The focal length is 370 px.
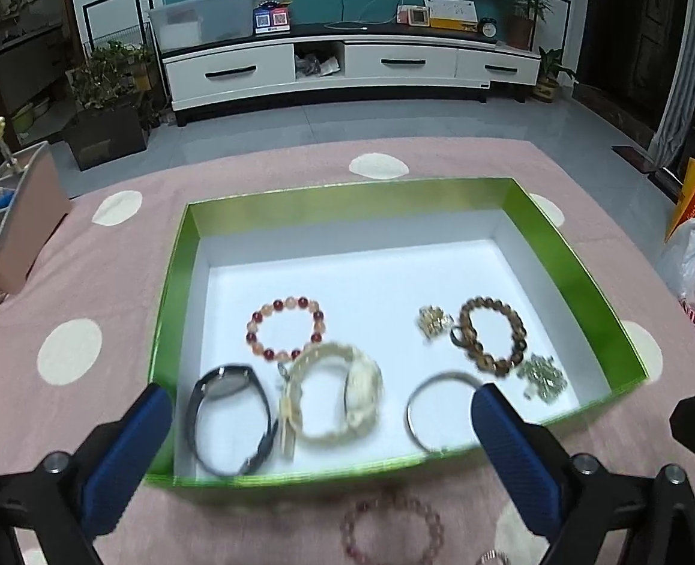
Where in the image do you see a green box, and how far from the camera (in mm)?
(168, 313), 200 mm

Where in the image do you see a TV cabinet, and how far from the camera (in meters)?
(350, 68), 1.573 meters

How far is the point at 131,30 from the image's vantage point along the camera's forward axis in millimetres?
1326

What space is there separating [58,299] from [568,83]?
3.092 meters

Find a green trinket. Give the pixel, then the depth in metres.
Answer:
[542,373], 0.238 metres

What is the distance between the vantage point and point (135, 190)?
0.406 meters

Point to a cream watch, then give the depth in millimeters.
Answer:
(334,398), 236 millimeters

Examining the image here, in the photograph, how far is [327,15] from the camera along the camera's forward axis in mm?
1599

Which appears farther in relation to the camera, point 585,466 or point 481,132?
point 481,132

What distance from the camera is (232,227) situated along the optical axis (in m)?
0.284

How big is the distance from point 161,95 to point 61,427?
186.1cm

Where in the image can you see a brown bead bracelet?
(490, 334)

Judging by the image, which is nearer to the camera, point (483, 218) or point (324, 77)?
point (483, 218)

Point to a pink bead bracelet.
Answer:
(392, 529)

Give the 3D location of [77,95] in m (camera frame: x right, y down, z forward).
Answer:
(-1.314, -0.937, 1.283)

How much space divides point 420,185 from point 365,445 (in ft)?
0.650

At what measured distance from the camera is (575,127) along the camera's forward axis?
178.1 cm

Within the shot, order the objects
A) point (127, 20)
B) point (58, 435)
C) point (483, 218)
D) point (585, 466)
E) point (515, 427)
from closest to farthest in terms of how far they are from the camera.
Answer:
point (585, 466), point (515, 427), point (58, 435), point (483, 218), point (127, 20)

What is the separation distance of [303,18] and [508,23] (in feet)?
4.095

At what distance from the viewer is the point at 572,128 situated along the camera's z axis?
1.757 meters

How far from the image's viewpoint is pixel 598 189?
1.299m

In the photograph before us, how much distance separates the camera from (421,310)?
271 mm

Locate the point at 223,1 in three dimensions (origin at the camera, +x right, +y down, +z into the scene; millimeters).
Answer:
(-513, -1229, 1195)
